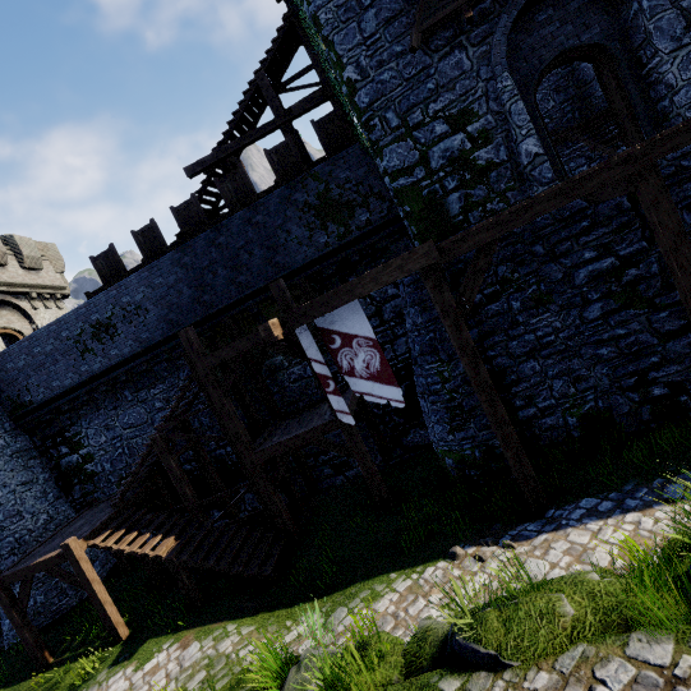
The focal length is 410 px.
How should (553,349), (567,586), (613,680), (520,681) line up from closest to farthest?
(613,680)
(520,681)
(567,586)
(553,349)

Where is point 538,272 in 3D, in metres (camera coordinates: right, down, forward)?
(4.69, -1.80, 10.25)

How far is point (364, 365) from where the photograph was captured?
368 inches

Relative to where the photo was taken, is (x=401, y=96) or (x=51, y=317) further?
(x=51, y=317)

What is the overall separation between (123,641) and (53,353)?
411 inches

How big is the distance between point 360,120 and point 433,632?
11.2 metres

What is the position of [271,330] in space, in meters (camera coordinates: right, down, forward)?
(-1.58, -0.34, 8.51)

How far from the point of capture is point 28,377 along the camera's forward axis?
51.4ft

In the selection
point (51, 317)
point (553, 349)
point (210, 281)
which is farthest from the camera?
point (51, 317)

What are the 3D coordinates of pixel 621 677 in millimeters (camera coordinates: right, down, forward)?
(2277, 2749, 3557)

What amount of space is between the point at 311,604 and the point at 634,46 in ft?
49.3

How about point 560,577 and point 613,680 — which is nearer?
point 613,680

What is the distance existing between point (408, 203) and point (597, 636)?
9.56 m

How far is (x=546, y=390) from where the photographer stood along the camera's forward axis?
402 inches

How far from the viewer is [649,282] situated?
31.4 feet

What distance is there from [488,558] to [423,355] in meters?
4.77

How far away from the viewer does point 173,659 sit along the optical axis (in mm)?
9366

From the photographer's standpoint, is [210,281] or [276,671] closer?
[276,671]

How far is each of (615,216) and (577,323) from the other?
2.55m

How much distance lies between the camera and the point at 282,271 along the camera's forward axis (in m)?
13.8

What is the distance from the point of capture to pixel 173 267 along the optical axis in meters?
14.2

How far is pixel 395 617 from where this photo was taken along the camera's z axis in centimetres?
758

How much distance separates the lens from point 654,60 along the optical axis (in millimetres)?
9559
